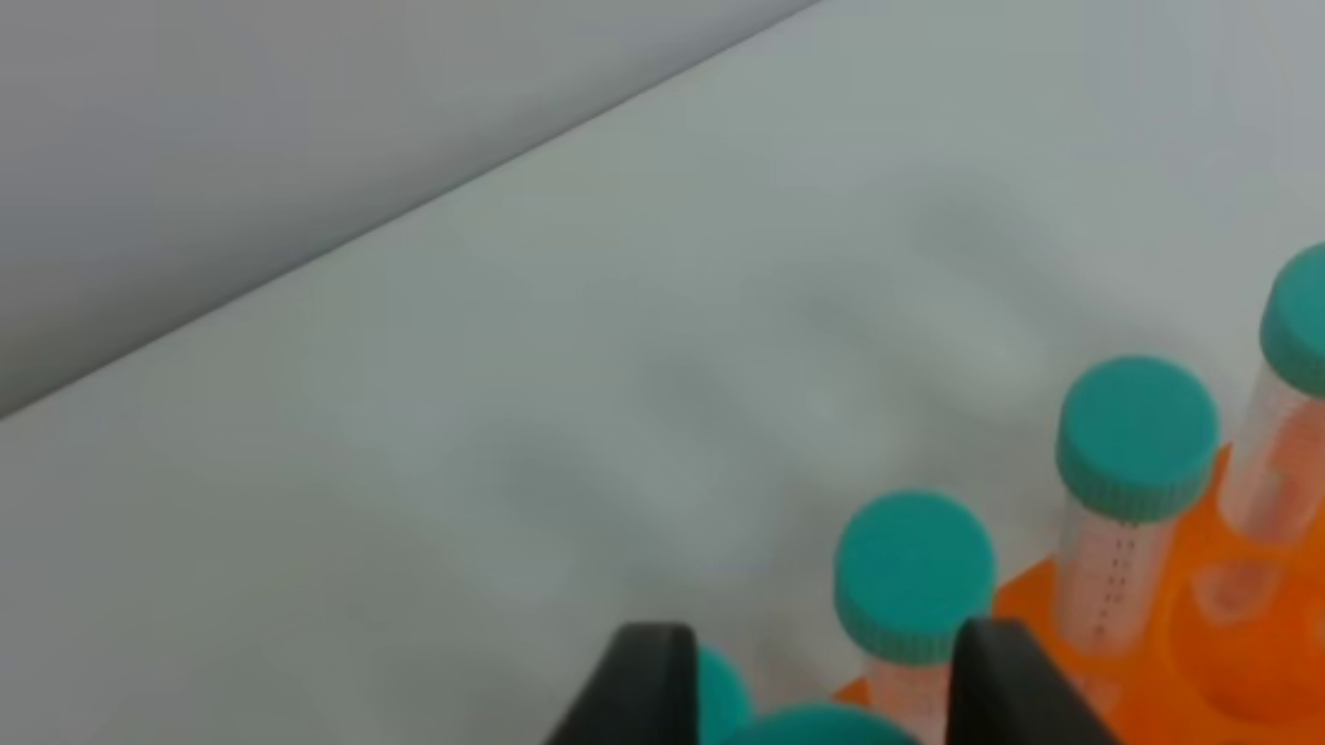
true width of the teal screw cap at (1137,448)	2.0 cm
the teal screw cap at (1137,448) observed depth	18.7 cm
